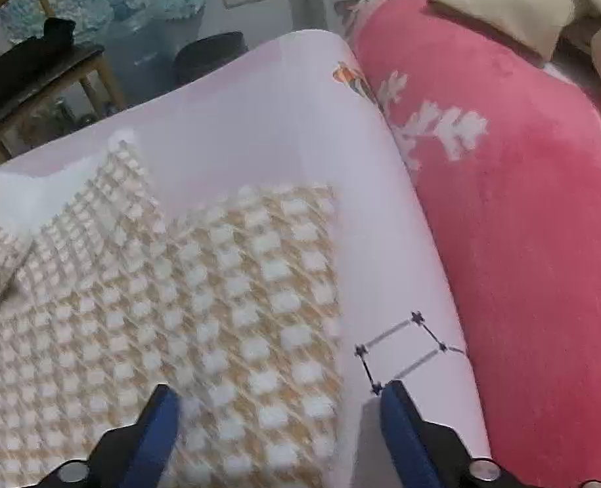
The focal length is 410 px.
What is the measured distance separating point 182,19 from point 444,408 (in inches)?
60.36

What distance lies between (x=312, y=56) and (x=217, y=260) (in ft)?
0.68

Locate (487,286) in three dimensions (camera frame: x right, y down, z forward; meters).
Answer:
(0.075, 0.015, 0.147)

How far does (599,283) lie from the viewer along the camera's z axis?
0.12 metres

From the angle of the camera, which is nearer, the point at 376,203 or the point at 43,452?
the point at 43,452

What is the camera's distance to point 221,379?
0.13 meters

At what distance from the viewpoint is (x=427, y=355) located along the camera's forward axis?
5.33 inches

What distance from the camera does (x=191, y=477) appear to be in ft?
0.36

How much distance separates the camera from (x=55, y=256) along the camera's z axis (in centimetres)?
19.9

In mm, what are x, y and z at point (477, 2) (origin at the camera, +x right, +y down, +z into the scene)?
(127, -177, 229)

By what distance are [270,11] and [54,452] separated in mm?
1545

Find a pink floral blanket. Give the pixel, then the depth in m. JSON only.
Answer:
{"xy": [565, 254], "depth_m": 0.131}

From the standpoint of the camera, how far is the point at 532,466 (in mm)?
103

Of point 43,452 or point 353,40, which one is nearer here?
point 43,452

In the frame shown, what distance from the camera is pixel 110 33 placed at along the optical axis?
114.5 cm

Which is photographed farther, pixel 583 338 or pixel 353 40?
pixel 353 40

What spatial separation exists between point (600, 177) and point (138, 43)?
1.42 metres

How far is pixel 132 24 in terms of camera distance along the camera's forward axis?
3.796 ft
